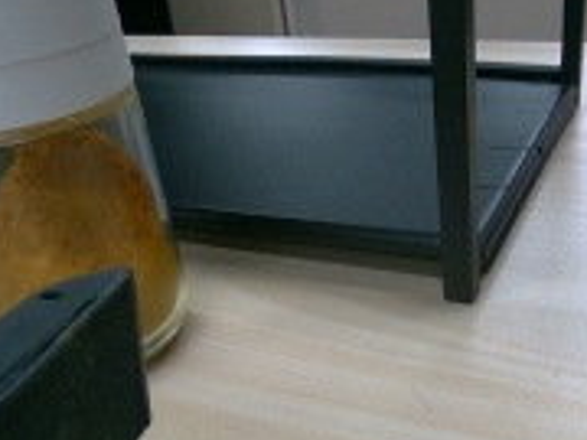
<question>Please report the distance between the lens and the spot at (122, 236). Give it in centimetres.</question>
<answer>24.7 centimetres.</answer>
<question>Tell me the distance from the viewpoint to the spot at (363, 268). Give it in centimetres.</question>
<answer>30.0 centimetres.</answer>
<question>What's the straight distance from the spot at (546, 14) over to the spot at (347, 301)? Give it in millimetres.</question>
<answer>1417 millimetres.</answer>
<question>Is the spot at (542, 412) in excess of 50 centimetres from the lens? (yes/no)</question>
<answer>No.</answer>
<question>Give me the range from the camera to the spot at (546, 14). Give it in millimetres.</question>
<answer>1503 millimetres.</answer>
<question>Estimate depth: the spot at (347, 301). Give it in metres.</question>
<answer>0.280 metres.</answer>
